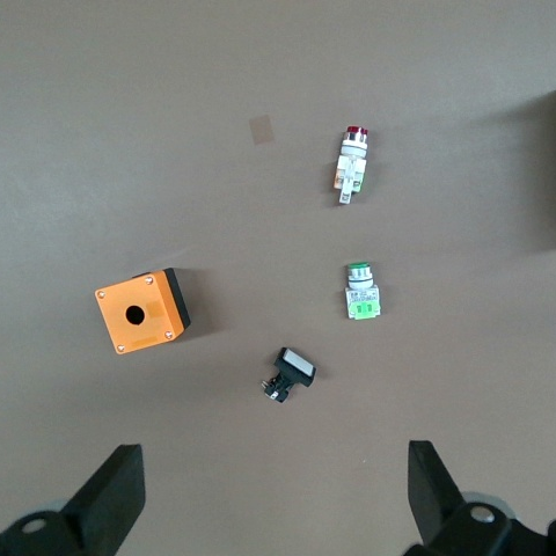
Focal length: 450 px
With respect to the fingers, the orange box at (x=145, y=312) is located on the left.
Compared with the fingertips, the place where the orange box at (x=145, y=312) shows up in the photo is higher.
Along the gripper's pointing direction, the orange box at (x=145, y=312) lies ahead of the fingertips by 32.7 cm.
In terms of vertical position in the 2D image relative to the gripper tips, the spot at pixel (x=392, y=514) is further down.
